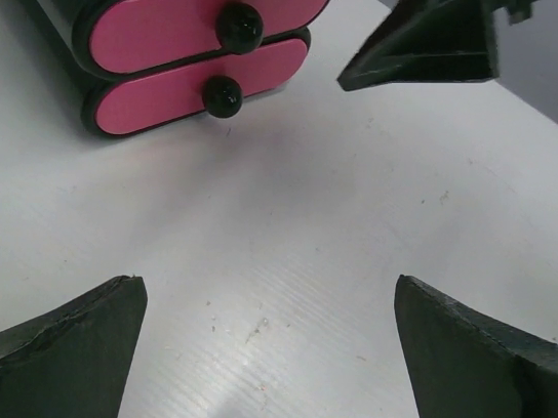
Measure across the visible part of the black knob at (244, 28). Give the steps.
Actual span ≈ 2.9 cm
Edge pixels: (215, 28), (263, 28)
Span in the image = 263 - 215 = 48 px
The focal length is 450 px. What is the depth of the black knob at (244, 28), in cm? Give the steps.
Depth = focal length · actual span / span in the image = 450 · 2.9 / 48 = 27.2 cm
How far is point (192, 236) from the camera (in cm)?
30.8
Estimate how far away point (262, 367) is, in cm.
28.0
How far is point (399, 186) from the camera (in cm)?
38.6
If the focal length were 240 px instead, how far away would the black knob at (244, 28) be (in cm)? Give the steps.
Depth = focal length · actual span / span in the image = 240 · 2.9 / 48 = 14.5 cm
